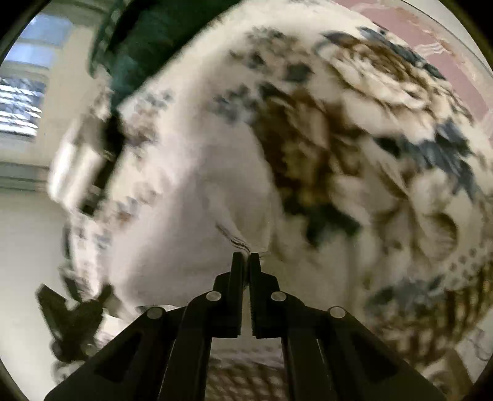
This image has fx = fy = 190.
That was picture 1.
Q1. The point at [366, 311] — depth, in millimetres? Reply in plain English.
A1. That's 130 millimetres.

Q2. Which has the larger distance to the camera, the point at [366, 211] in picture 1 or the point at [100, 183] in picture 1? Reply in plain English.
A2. The point at [100, 183] in picture 1 is deeper.

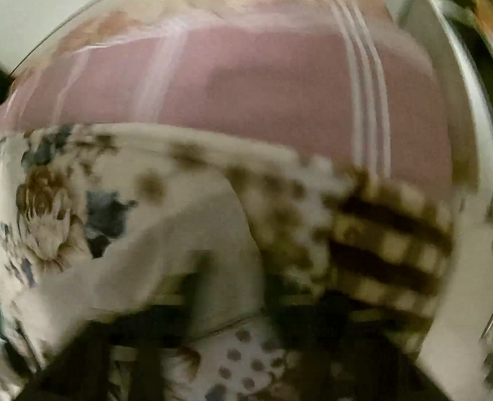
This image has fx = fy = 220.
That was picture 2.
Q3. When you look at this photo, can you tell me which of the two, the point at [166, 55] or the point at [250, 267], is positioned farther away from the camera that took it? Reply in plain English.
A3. The point at [166, 55].

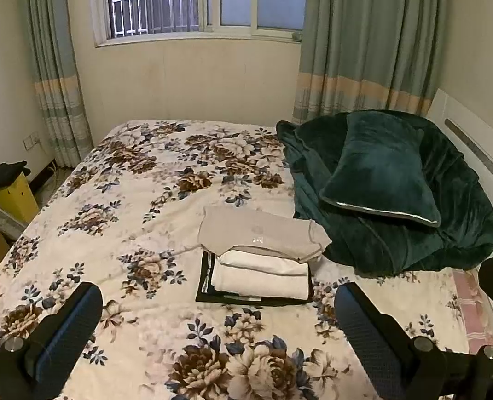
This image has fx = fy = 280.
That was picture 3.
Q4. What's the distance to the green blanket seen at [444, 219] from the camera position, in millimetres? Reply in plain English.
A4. Approximately 757 millimetres.

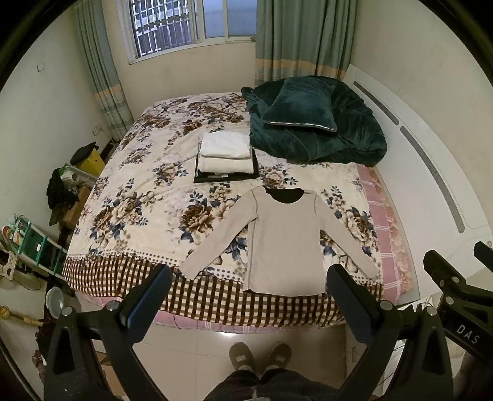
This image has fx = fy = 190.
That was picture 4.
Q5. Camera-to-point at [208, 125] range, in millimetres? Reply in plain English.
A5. Close to 1150 millimetres.

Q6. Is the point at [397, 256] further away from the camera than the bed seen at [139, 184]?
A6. no

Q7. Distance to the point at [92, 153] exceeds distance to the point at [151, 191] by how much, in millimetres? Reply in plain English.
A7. Estimated 483 millimetres.

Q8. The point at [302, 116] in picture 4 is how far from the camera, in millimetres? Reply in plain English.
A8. About 824 millimetres from the camera.

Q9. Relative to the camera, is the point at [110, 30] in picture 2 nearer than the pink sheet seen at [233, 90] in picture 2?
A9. no

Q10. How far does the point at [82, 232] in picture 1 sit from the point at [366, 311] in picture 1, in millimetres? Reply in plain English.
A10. 775 millimetres

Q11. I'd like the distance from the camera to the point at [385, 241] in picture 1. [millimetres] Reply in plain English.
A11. The point at [385, 241] in picture 1 sits about 133 millimetres away.

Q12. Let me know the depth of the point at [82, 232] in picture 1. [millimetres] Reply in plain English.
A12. It's 483 millimetres away.

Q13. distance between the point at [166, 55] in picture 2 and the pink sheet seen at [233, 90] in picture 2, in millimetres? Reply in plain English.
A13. The distance is about 65 millimetres.

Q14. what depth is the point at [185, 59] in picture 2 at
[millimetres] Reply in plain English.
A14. I'd estimate 125 millimetres.

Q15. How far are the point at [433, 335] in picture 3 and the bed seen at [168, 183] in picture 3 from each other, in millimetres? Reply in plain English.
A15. About 1095 millimetres, straight-line.

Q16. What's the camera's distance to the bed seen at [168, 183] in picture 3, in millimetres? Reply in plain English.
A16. Estimated at 1089 millimetres.

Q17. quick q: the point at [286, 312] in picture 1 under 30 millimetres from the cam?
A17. no

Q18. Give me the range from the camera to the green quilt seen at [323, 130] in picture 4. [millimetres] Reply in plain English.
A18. I'd estimate 844 millimetres.

